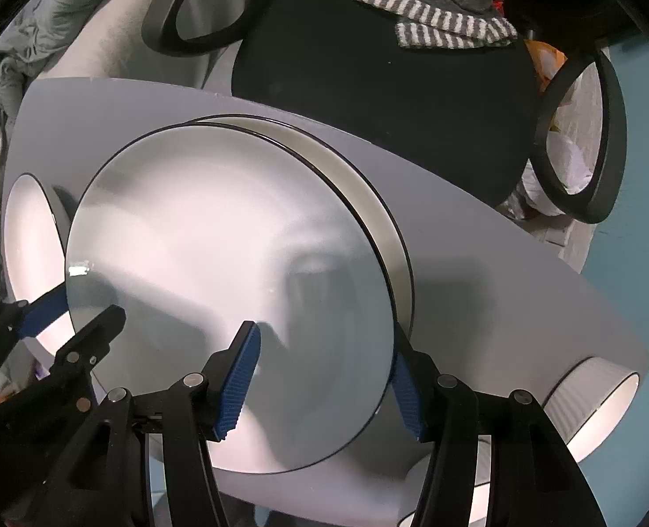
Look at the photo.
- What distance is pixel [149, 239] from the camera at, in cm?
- Looks like 11.0cm.
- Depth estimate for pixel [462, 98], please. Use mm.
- Roughly 297mm from the viewpoint.
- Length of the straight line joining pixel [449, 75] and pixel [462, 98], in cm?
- Somewhere around 3.9cm.
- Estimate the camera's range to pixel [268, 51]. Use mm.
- 295mm, roughly.
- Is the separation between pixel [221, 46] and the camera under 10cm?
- no
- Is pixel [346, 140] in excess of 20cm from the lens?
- no
